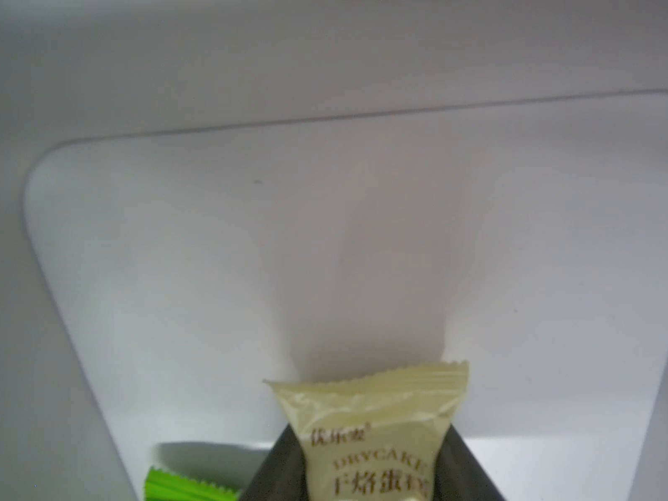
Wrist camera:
> If you measured straight from point (117,407) to point (213,252) with a ruler, what would you get? Reply in plain English.
Best guess: 2.3 in.
> At what distance from the camera does point (213,252) appear? Reply in plain English.
Point (213,252) sits about 3.0 in away.
> Find the depth of point (99,214). Reply in plain English.
Approximately 3.0 in.
> Is point (585,304) at less than 2 in from the camera? Reply YES or NO.
NO
> I want to know how far point (634,314) is from the camera. Reply in plain English.
About 2.9 in from the camera.
> Point (117,407) nearer to the lens than point (287,457)? Reply YES or NO.
NO
> What is the distance between the camera and point (157,411)? Reply in plain English.
Somewhere near 3.6 in.
